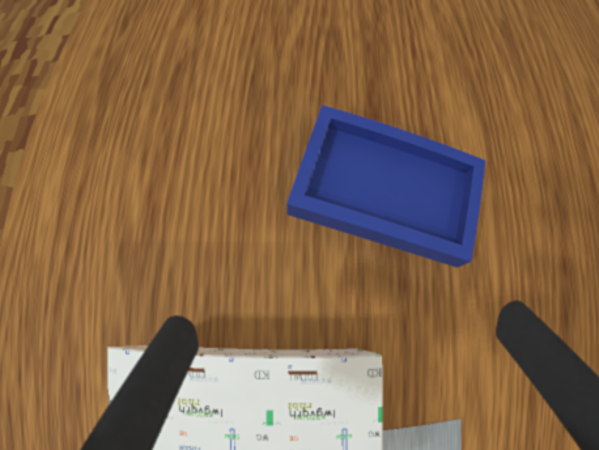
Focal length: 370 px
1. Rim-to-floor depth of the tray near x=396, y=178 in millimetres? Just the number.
13
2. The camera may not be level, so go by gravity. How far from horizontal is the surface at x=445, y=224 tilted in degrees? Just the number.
0
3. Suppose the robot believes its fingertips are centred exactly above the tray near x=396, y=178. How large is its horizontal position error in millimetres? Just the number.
110
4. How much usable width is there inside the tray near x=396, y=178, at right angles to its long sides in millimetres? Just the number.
61
